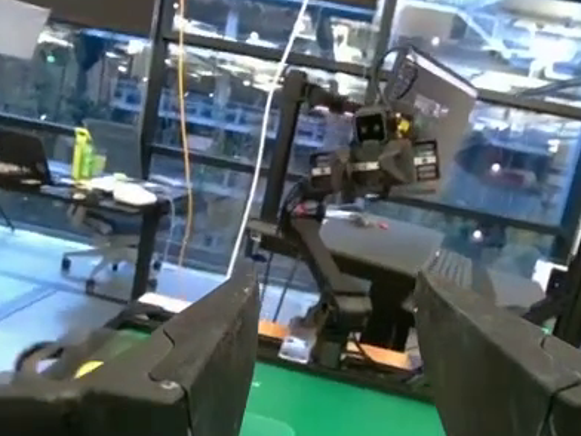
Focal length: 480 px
**camera to point (491, 135) distance pls
a. 3.27 m
b. 2.09 m**
a

**Estimate the distance between the camera and point (199, 395).
a. 0.01 m
b. 0.03 m
c. 0.06 m**
c

**From the camera, how far is point (461, 45)?
a. 1.53 m
b. 3.20 m**
b

**distance from camera to point (452, 195)?
a. 1.82 m
b. 3.35 m**
b

**What distance separates point (31, 33) from point (515, 61)?
a. 3.23 m
b. 5.15 m**
a

